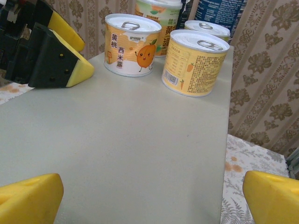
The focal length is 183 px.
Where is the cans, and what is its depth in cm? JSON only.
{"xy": [194, 63], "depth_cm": 20.9}
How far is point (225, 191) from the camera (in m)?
0.531
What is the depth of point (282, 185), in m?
0.072
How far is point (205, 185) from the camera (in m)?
0.139
